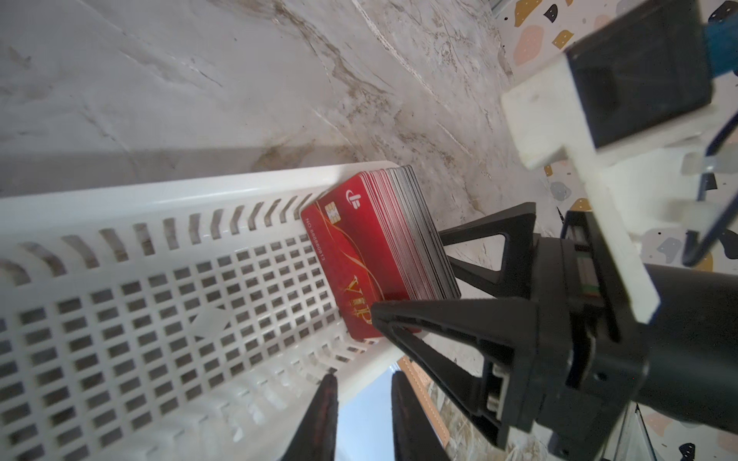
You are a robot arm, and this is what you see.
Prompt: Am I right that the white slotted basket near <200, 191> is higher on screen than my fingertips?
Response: yes

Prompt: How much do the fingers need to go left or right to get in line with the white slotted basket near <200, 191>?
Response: 6.4 cm to the left

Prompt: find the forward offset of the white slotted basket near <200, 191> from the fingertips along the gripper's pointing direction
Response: 3.6 cm

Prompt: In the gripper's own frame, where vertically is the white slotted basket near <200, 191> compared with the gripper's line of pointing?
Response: 5.8 cm up

